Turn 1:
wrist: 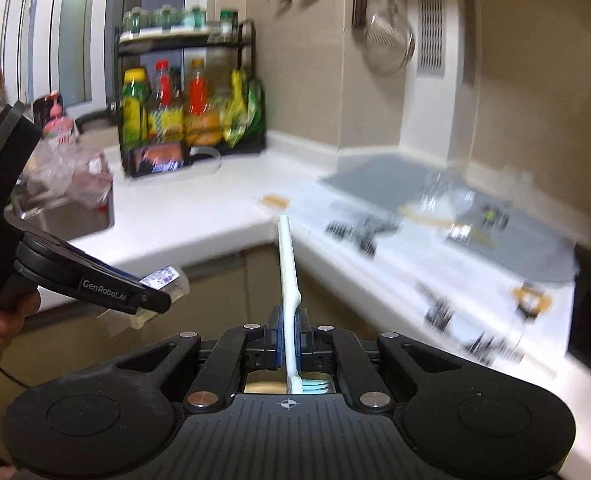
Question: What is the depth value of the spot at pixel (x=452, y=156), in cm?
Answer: about 64 centimeters

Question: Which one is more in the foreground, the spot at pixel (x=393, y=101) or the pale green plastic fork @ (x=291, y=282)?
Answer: the pale green plastic fork @ (x=291, y=282)

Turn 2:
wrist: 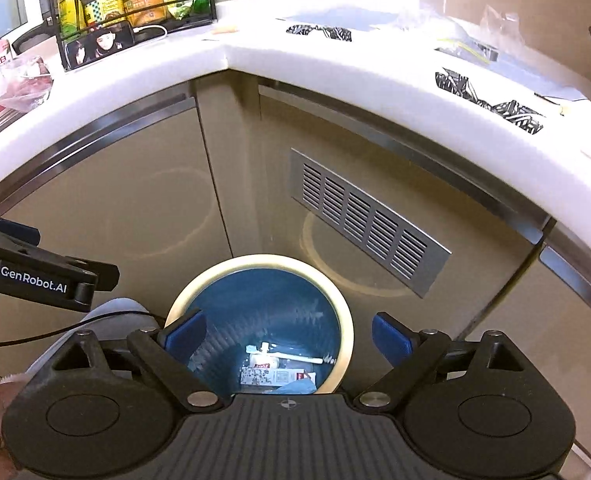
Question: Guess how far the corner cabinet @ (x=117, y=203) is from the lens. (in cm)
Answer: about 34 centimeters

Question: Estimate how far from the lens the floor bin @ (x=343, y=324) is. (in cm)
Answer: about 41 centimeters

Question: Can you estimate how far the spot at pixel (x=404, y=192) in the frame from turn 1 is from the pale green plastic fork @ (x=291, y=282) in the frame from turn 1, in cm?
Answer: about 47 centimeters

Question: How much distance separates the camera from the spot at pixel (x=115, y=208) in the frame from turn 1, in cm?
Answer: about 48 centimeters

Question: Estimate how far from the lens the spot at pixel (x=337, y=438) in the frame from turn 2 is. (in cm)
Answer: about 4 centimeters

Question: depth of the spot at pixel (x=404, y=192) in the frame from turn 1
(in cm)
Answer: about 54 centimeters

